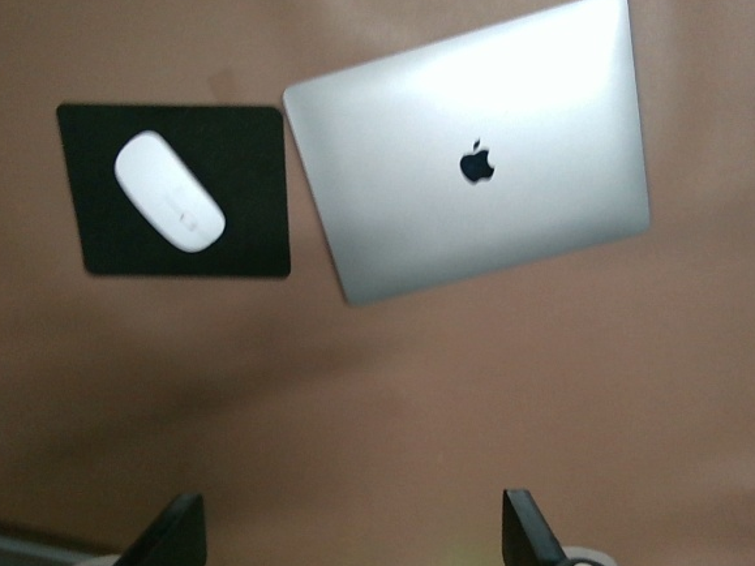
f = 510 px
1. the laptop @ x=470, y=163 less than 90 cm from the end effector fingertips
Yes
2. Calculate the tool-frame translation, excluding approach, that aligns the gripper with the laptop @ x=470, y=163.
8.4 cm right, then 17.1 cm up
